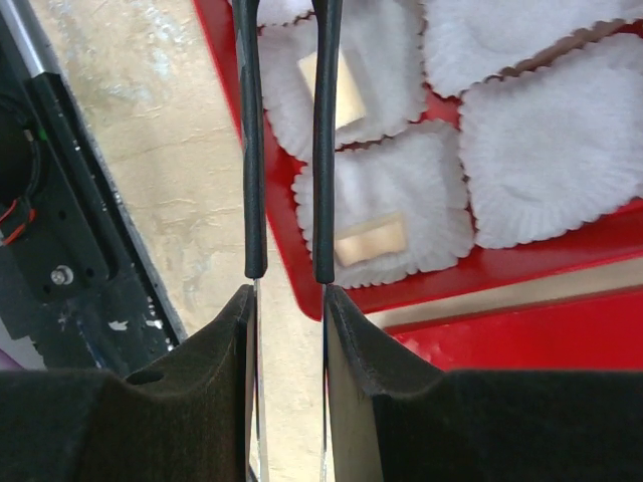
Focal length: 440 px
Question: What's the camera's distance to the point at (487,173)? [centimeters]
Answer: Close to 20.1cm.

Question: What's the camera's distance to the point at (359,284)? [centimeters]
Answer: Close to 22.2cm.

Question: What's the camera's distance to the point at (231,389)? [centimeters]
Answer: Close to 7.8cm.

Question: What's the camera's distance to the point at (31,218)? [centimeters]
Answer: Close to 26.6cm.

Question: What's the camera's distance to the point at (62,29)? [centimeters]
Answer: Close to 24.6cm.

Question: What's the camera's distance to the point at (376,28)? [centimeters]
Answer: Close to 20.1cm.

